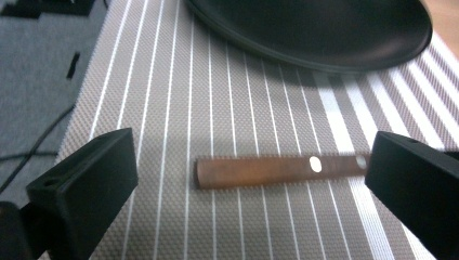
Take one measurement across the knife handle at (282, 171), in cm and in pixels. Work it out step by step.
Physical span ≈ 1.3 cm
Edges: (282, 156), (283, 182)
Apparent span = √((283 − 282)² + (182 − 156)²) = 26 px
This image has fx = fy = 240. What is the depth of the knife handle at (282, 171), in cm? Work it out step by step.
Depth = focal length × physical span / apparent span = 240 × 1.3 / 26 = 12.0 cm
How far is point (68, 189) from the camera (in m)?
0.056
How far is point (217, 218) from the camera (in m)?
0.110
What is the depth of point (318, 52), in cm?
17.1
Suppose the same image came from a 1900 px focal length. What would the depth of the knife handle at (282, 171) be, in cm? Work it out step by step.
Depth = focal length × physical span / apparent span = 1900 × 1.3 / 26 = 95.0 cm
